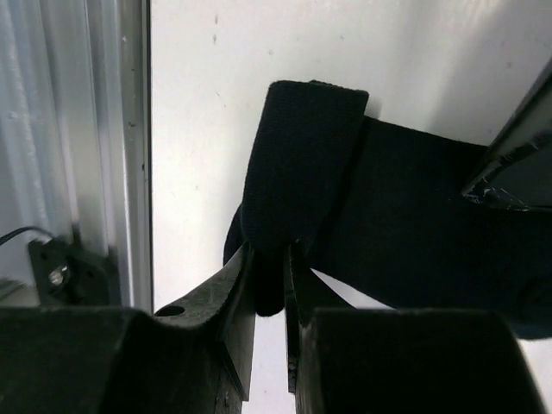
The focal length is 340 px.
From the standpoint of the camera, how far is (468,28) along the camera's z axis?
4.92 inches

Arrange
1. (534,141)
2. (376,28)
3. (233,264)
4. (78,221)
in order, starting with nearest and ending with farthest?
1. (534,141)
2. (233,264)
3. (376,28)
4. (78,221)

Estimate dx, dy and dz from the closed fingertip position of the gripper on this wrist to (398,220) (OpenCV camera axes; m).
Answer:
(0.058, -0.012, 0.005)

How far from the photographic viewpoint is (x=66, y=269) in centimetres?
23.3

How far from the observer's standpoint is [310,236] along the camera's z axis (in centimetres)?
14.3

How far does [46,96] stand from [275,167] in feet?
0.490

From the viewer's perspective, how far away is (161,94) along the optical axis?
0.172m

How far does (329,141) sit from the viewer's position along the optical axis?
135 mm

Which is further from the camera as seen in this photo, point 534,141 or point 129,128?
point 129,128

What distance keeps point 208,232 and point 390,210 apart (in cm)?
10.4

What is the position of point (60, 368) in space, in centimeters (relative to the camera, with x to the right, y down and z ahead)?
(-2.0, 1.5, 3.1)

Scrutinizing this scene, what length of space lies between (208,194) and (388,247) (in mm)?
99

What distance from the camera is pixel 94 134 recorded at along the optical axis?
0.192 metres

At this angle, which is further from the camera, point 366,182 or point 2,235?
point 2,235

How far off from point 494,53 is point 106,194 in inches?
8.32

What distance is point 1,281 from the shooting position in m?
0.276

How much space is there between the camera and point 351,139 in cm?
13.7

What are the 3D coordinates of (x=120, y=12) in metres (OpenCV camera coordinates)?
(-0.077, -0.092, 0.159)

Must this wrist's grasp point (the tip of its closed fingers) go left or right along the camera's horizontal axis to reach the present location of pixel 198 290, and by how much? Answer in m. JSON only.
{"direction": "left", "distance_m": 0.017}

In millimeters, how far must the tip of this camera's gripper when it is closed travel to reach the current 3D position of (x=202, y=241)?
69

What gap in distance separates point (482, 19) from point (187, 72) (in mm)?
126

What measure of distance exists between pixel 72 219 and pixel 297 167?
0.175 meters

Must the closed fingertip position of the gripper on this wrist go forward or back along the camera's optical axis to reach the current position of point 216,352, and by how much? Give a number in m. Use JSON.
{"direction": "back", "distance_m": 0.088}

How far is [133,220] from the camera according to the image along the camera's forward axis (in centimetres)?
21.1

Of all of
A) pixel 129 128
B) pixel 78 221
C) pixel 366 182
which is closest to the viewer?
pixel 366 182

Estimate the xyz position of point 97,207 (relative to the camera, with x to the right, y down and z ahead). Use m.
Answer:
(-0.118, 0.001, 0.214)
